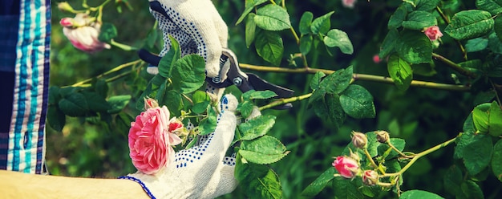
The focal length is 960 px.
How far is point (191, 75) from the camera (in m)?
1.141
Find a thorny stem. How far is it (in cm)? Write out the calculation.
Pixel: (358, 76)
Edge pixels: (239, 63), (468, 89)
Size in pixels = √((468 − 239)² + (89 − 63)²) = 230 px
Real size ≈ 31.6 cm
Distance = focal length × real size ÷ size in pixels = 960 × 31.6 ÷ 230 = 131.9 cm
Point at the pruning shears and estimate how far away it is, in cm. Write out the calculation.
Pixel: (232, 77)
Edge pixels: (138, 51), (292, 93)
Size in pixels = √((292 − 138)² + (93 − 51)²) = 160 px
Real size ≈ 20.9 cm
Distance = focal length × real size ÷ size in pixels = 960 × 20.9 ÷ 160 = 125.4 cm
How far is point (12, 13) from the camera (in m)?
1.145
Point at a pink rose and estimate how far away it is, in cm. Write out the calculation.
Pixel: (151, 140)
Edge pixels: (148, 173), (155, 107)
Size in pixels = √((155 − 148)² + (173 − 107)²) = 66 px
Real size ≈ 7.5 cm
Distance = focal length × real size ÷ size in pixels = 960 × 7.5 ÷ 66 = 109.1 cm
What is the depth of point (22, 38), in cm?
114.0
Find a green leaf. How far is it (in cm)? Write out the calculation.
Pixel: (470, 24)
Edge pixels: (444, 30), (492, 19)
Size in pixels = √((492 − 444)² + (30 − 19)²) = 49 px
Real size ≈ 5.8 cm
Distance = focal length × real size ÷ size in pixels = 960 × 5.8 ÷ 49 = 113.6 cm
